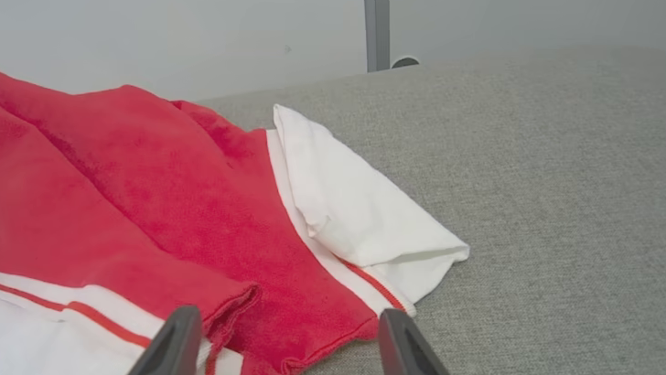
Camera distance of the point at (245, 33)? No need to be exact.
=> That's 597mm.
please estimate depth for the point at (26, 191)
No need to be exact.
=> 240mm or so.
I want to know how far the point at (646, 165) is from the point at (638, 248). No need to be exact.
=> Roughly 71mm in a straight line.
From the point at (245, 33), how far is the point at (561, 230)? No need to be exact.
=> About 482mm, straight-line.
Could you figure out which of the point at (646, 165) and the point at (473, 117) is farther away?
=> The point at (473, 117) is more distant.
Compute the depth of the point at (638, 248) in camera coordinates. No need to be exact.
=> Its depth is about 216mm.
